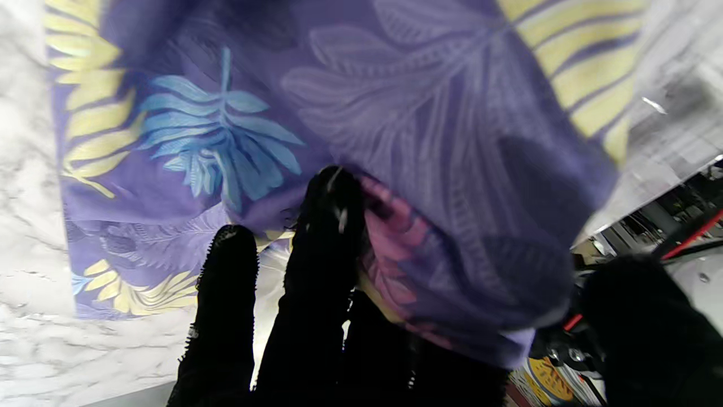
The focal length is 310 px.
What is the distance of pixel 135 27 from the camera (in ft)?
0.296

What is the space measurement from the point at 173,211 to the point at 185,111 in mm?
47

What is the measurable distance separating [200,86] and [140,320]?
271mm

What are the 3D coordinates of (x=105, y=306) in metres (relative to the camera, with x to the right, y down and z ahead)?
(-0.188, 0.075, 0.232)

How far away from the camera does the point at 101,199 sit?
116 millimetres

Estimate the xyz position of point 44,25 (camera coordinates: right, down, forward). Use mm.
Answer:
(-97, -57, 95)

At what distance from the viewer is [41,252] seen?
0.170m

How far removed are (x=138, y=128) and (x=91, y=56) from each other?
0.023 m

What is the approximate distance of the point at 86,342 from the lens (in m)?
0.271

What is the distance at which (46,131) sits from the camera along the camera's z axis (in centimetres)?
11.8

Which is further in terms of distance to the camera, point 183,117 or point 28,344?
point 28,344

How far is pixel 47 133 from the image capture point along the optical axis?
0.390ft

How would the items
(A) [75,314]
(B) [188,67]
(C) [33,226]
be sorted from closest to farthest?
(B) [188,67]
(C) [33,226]
(A) [75,314]

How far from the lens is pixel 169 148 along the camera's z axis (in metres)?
0.110

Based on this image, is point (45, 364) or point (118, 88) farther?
point (45, 364)

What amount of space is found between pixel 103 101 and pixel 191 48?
3.3cm

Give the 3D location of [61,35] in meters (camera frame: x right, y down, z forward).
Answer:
(-0.094, -0.055, 0.097)

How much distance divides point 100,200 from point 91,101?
4.0 cm

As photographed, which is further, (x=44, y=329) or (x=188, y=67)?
(x=44, y=329)

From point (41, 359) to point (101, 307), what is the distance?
11.0 centimetres

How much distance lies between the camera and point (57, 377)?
1.006 ft

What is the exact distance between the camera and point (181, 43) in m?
0.087

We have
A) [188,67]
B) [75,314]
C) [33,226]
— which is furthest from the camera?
[75,314]
